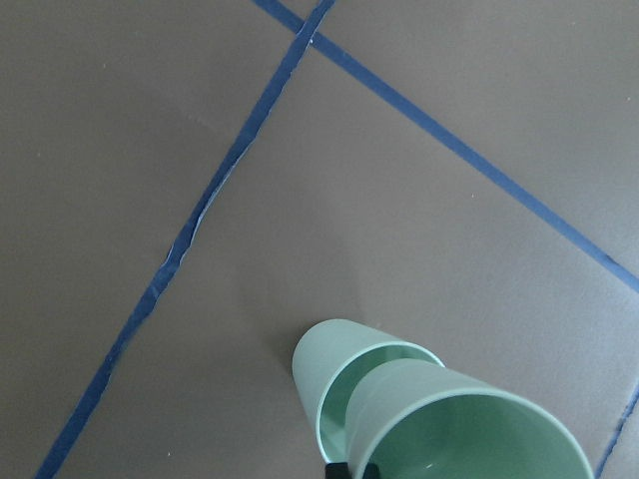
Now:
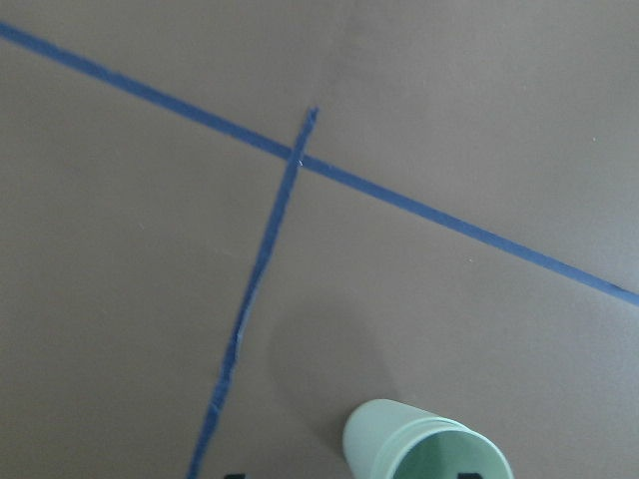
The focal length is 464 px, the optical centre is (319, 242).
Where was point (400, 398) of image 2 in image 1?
[363, 324]
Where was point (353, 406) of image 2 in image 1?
[312, 322]
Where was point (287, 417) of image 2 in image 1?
[238, 319]
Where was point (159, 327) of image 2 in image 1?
[109, 189]
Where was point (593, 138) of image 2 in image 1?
[631, 94]
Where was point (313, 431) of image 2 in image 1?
[263, 339]
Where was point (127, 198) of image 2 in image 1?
[94, 24]
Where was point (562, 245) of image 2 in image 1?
[568, 202]
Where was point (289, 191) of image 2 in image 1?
[290, 66]
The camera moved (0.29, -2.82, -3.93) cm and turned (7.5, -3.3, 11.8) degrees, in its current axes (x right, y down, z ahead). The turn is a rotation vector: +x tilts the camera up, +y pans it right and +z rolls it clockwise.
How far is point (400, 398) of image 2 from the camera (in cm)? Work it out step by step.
In image 1: (363, 324)
Lens distortion: small
Without the rotation = (363, 324) rotated by (-7.5, 3.3, -11.8) degrees = (415, 375)
Parallax in y = 375 − 398 = -23 px
Pixels from centre = 375 − 242 = 133 px
Depth = (focal length × move down − pixels from centre × move ahead) / parallax = (464 × (-2.82) − 133 × (-3.93)) / (-23) = (-1308.48 − (-522.69)) / (-23) = -785.79 / (-23) = 34.2 cm
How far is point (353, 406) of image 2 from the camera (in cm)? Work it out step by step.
In image 1: (312, 322)
Lens distortion: small
Without the rotation = (312, 322) rotated by (-7.5, 3.3, -11.8) degrees = (362, 383)
Parallax in y = 383 − 406 = -23 px
Pixels from centre = 383 − 242 = 141 px
Depth = (focal length × move down − pixels from centre × move ahead) / parallax = (464 × (-2.82) − 141 × (-3.93)) / (-23) = (-1308.48 − (-554.13)) / (-23) = -754.35 / (-23) = 32.8 cm
